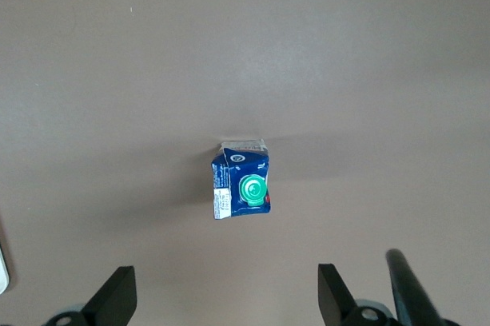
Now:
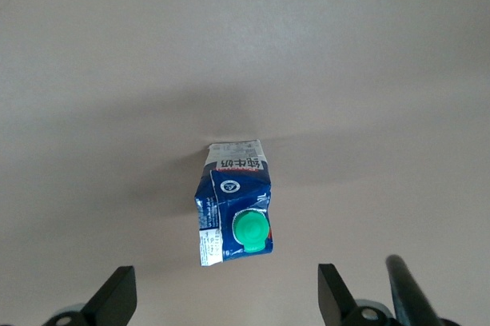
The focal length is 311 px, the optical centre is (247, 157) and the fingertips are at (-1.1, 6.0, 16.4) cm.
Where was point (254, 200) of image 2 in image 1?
[255, 167]
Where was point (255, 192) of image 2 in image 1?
[256, 162]
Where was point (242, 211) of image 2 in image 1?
[246, 176]
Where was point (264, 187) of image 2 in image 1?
[264, 159]
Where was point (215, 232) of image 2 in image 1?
[226, 191]
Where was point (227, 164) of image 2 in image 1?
[236, 148]
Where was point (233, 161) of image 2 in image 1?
[240, 147]
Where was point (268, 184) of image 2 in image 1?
[267, 157]
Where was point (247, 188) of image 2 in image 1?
[250, 159]
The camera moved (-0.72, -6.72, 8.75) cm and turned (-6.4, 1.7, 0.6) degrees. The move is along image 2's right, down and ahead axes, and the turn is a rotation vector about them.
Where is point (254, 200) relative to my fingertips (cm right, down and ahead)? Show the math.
Same point in image 1: (255, 167)
Lens distortion: small
With the camera's turn undone = (255, 167) rotated by (6.4, -1.7, -0.6) degrees = (246, 132)
Parallax in y = 132 − 200 = -68 px
Pixels from centre = 132 − 157 = -25 px
Depth = (focal length × move down − pixels from centre × move ahead) ÷ parallax = (311 × (-6.72) − (-25) × 8.75) ÷ (-68) = (-2089.92 − (-218.75)) ÷ (-68) = -1871.17 ÷ (-68) = 27.5 cm
Right of the camera = (x − centre x) × depth ÷ focal length = (254 − 247) × 27.5 ÷ 311 = 0.6 cm
Down from the camera = (y − centre y) × depth ÷ focal length = (200 − 157) × 27.5 ÷ 311 = 3.8 cm
Offset = (right, down, depth) − fingertips = (0.6, 3.8, 27.5) − (-1.1, 6.0, 16.4) = (1.7, -2.2, 11.1) cm
Between the fingers? no
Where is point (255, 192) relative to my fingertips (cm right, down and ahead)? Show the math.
Same point in image 1: (256, 162)
Lens distortion: small
With the camera's turn undone = (256, 162) rotated by (6.4, -1.7, -0.6) degrees = (247, 127)
Parallax in y = 127 − 192 = -65 px
Pixels from centre = 127 − 157 = -30 px
Depth = (focal length × move down − pixels from centre × move ahead) ÷ parallax = (311 × (-6.72) − (-30) × 8.75) ÷ (-65) = (-2089.92 − (-262.5)) ÷ (-65) = -1827.42 ÷ (-65) = 28.1 cm
Right of the camera = (x − centre x) × depth ÷ focal length = (255 − 247) × 28.1 ÷ 311 = 0.7 cm
Down from the camera = (y − centre y) × depth ÷ focal length = (192 − 157) × 28.1 ÷ 311 = 3.2 cm
Offset = (right, down, depth) − fingertips = (0.7, 3.2, 28.1) − (-1.1, 6.0, 16.4) = (1.8, -2.8, 11.7) cm
Between the fingers? no
